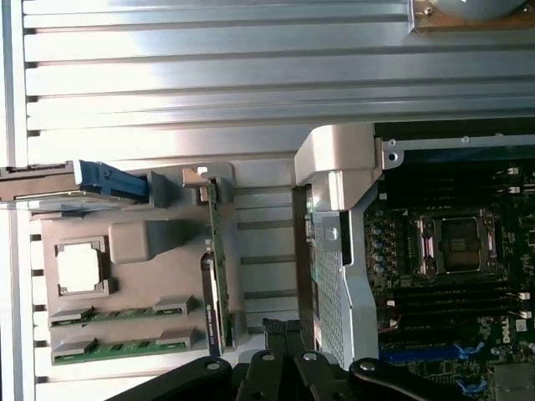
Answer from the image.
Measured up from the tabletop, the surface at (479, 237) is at 2 cm.
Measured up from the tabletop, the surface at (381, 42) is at 0 cm.
